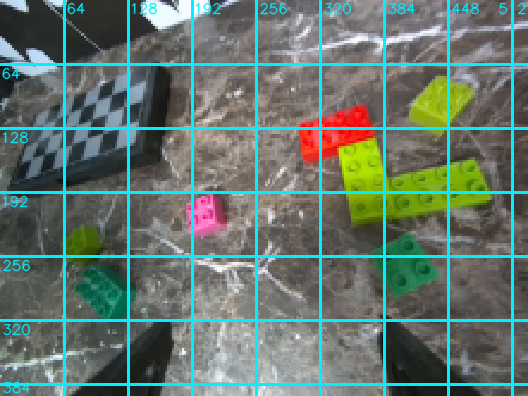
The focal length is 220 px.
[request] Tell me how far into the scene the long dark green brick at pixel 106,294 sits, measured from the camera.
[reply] ~23.6 cm.
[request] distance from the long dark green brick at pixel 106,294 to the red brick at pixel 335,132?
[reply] ~27.6 cm.
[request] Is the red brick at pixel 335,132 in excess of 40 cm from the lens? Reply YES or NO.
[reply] NO.
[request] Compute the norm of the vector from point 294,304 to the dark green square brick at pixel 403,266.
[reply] ~8.9 cm.
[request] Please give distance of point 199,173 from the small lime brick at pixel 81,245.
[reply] ~16.4 cm.
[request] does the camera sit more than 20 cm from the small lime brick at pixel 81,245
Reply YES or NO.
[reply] YES.
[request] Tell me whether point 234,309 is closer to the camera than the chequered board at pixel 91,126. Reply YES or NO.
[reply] YES.
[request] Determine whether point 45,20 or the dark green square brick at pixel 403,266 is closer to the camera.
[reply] The dark green square brick at pixel 403,266.
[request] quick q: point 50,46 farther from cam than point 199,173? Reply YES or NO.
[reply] YES.
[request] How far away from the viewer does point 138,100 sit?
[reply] ~31.5 cm.
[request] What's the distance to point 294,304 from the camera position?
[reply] ~18.6 cm.
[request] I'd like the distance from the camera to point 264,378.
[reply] ~17.7 cm.
